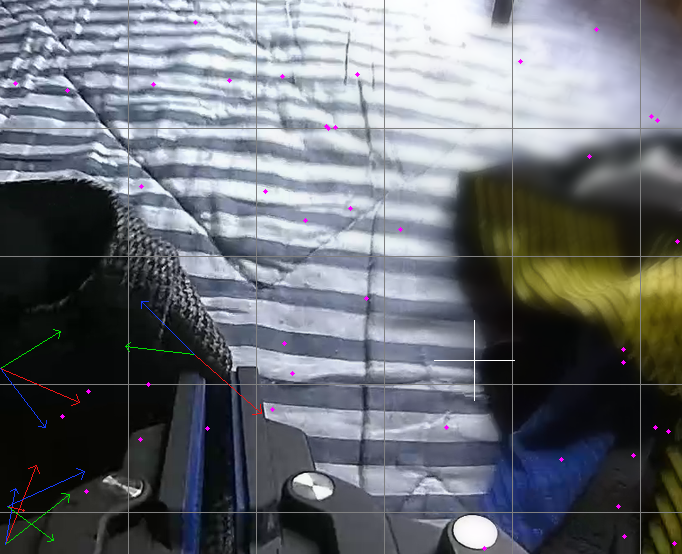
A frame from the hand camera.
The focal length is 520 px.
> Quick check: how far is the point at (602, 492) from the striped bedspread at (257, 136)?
23.1 cm
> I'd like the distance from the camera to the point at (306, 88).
29.3 cm
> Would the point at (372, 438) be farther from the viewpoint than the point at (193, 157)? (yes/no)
no
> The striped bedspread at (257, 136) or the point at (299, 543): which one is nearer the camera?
the point at (299, 543)
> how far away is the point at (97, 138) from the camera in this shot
25.4 cm
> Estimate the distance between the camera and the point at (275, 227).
23.5 cm
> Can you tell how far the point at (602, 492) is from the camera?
17.0 cm
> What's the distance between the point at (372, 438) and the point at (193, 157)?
16.0 cm
